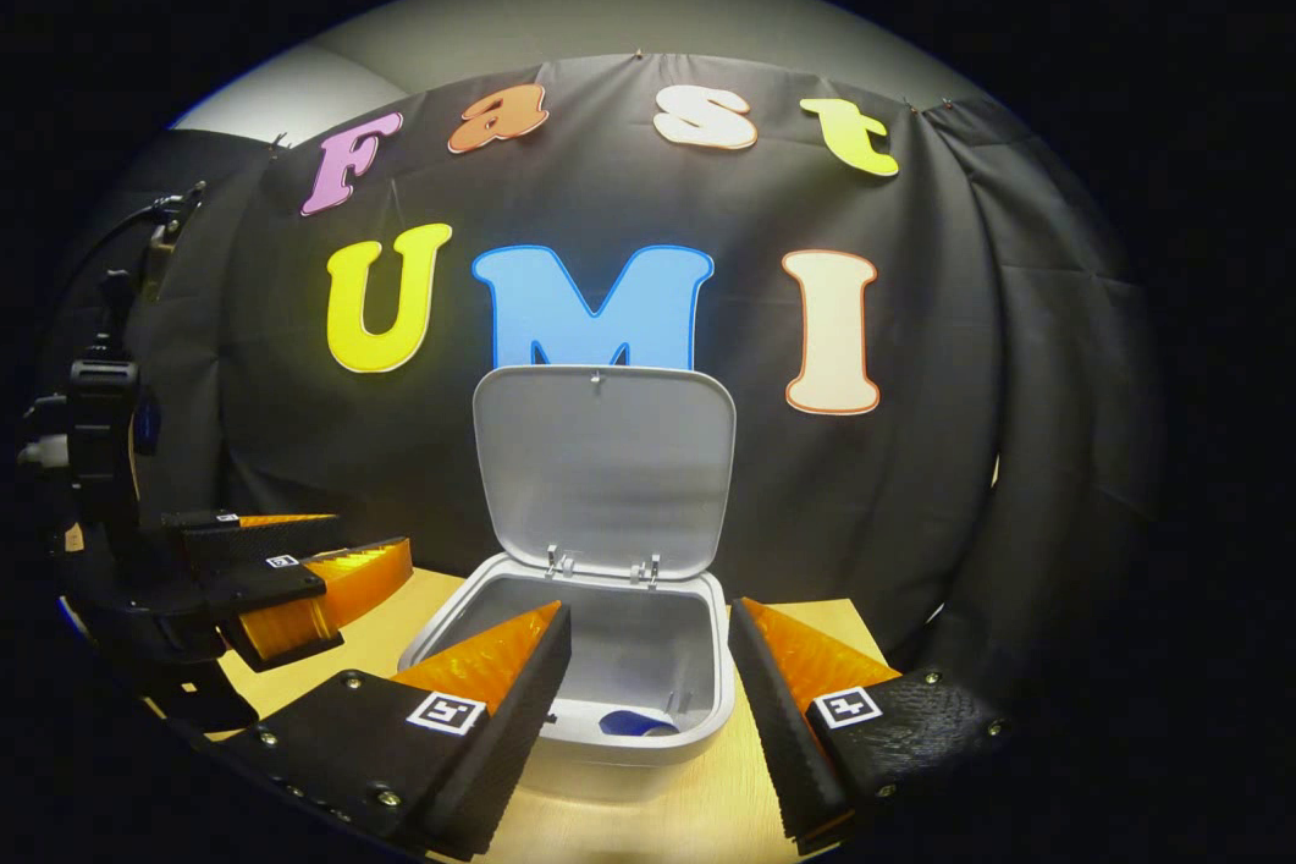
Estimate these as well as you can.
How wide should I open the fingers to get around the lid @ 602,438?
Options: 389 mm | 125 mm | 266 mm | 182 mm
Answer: 182 mm
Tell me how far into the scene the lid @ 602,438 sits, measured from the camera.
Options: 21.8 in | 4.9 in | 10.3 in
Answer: 10.3 in
